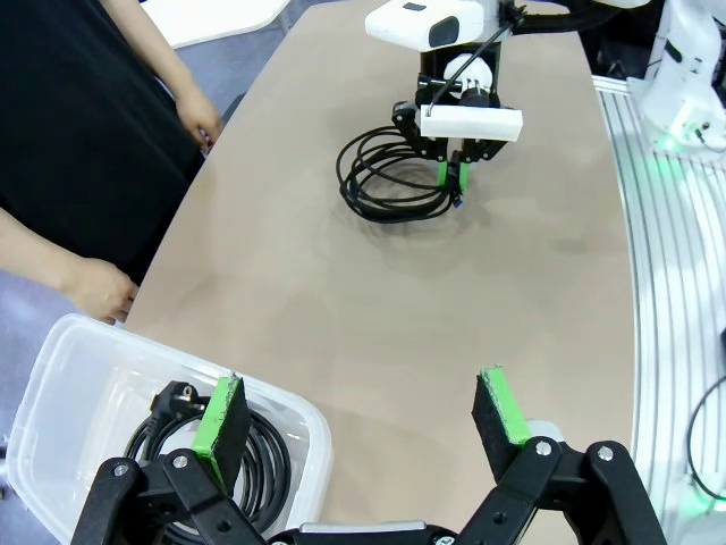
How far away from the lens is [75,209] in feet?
1.622

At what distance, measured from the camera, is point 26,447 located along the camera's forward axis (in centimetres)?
30.2

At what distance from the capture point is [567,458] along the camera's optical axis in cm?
9.2

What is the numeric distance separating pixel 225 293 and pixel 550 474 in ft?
1.442

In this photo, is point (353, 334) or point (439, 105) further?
point (353, 334)

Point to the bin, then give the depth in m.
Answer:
[68,340], 0.359 m

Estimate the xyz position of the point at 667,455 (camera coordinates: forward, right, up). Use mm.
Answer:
(401, 406, -235)

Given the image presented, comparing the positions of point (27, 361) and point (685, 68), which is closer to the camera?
point (685, 68)

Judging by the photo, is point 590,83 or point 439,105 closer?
point 439,105

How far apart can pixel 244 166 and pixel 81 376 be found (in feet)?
1.197

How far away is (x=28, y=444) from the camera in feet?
1.007

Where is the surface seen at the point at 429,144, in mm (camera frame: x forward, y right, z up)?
(409, 70, 139)

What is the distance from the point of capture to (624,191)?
604 mm

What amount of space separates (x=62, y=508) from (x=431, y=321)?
0.448 meters

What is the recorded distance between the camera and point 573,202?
443 mm

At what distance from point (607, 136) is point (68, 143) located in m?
0.757

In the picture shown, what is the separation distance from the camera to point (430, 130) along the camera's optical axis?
0.295m

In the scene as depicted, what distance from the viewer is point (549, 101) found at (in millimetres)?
532
